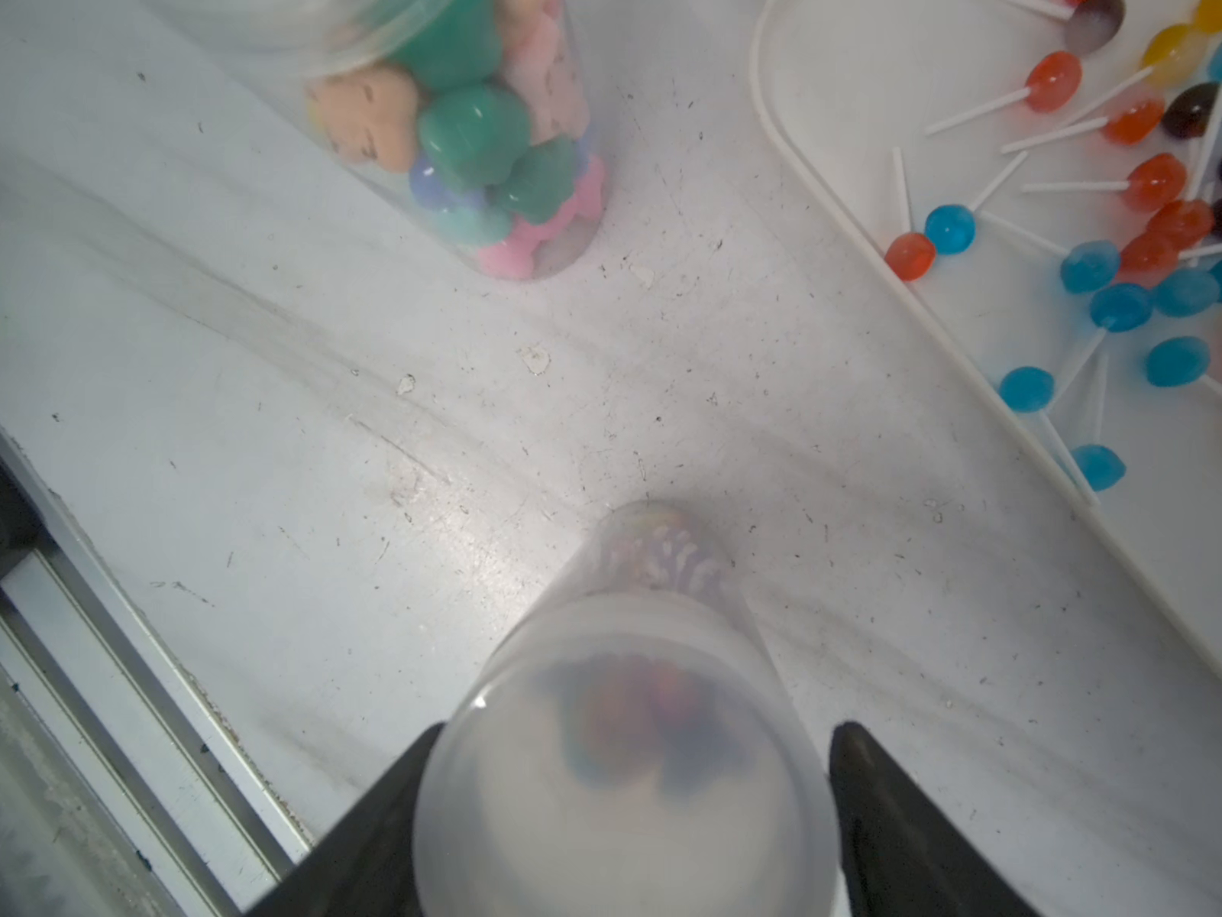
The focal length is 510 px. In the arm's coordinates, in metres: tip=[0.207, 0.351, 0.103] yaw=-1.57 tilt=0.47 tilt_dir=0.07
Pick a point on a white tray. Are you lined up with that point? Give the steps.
White tray: pixel (860, 68)
Where the gripper would land: (655, 612)
Offset right in the picture ≈ 0.066 m
Offset up in the picture ≈ 0.172 m
Picture right, in the arm's axes = (cos(yaw), sin(yaw)) = (cos(-1.57), sin(-1.57)) = (0.001, -1.000)
Picture up, in the arm's axes = (-sin(yaw), cos(yaw)) = (1.000, 0.001)
Move = offset right × picture right + offset up × picture up = 0.066 × (0.001, -1.000) + 0.172 × (1.000, 0.001) = (0.172, -0.066) m
New position = tip + move = (0.207, 0.351) + (0.172, -0.066) = (0.379, 0.285) m
Distance to move = √(0.172² + (-0.066)²) = 0.184 m
Lined up (within 0.02 m)? 0.184 ≥ 0.02, so no
